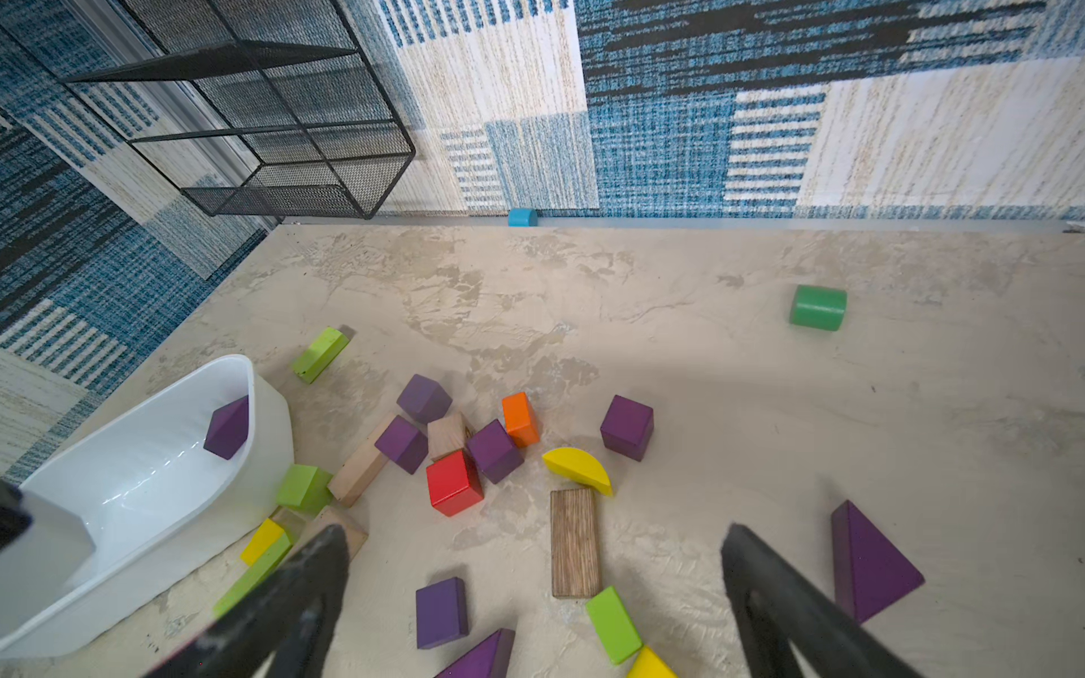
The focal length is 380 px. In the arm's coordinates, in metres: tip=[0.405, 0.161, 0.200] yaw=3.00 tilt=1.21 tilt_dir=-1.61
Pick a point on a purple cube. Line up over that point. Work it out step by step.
Purple cube: at (627, 427)
Where the gripper would land: (610, 634)
Gap right in the picture ≈ 0.026 m
Gap up in the picture ≈ 0.109 m
Picture right, in the arm's axes = (cos(yaw), sin(yaw)) = (cos(3.00), sin(3.00)) = (-0.990, 0.141)
Picture up, in the arm's axes = (-sin(yaw), cos(yaw)) = (-0.141, -0.990)
Move = gap right × picture right + gap up × picture up = 0.026 × (-0.990, 0.141) + 0.109 × (-0.141, -0.990) = (-0.041, -0.104) m
New position = tip + move = (0.405, 0.161) + (-0.041, -0.104) = (0.364, 0.057) m
Length of the move = √((-0.041)² + (-0.104)²) = 0.112 m
Lined up before the move (within 0.02 m)? 0.112 ≥ 0.02, so no
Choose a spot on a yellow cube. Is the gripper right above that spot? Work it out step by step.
Yellow cube: at (269, 530)
Where the gripper would land: (610, 634)
Gap right in the picture ≈ -0.270 m
Gap up in the picture ≈ 0.069 m
Picture right, in the arm's axes = (cos(yaw), sin(yaw)) = (cos(3.00), sin(3.00)) = (-0.990, 0.141)
Picture up, in the arm's axes = (-sin(yaw), cos(yaw)) = (-0.141, -0.990)
Move = gap right × picture right + gap up × picture up = -0.270 × (-0.990, 0.141) + 0.069 × (-0.141, -0.990) = (0.258, -0.106) m
New position = tip + move = (0.405, 0.161) + (0.258, -0.106) = (0.663, 0.055) m
Length of the move = √(0.258² + (-0.106)²) = 0.279 m
Lined up (within 0.02 m)? 0.279 ≥ 0.02, so no
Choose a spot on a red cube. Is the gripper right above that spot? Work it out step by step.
Red cube: at (450, 474)
Where the gripper would land: (610, 634)
Gap right in the picture ≈ -0.107 m
Gap up in the picture ≈ 0.091 m
Picture right, in the arm's axes = (cos(yaw), sin(yaw)) = (cos(3.00), sin(3.00)) = (-0.990, 0.141)
Picture up, in the arm's axes = (-sin(yaw), cos(yaw)) = (-0.141, -0.990)
Move = gap right × picture right + gap up × picture up = -0.107 × (-0.990, 0.141) + 0.091 × (-0.141, -0.990) = (0.093, -0.105) m
New position = tip + move = (0.405, 0.161) + (0.093, -0.105) = (0.498, 0.056) m
Length of the move = √(0.093² + (-0.105)²) = 0.140 m
Lined up (within 0.02 m)? 0.140 ≥ 0.02, so no
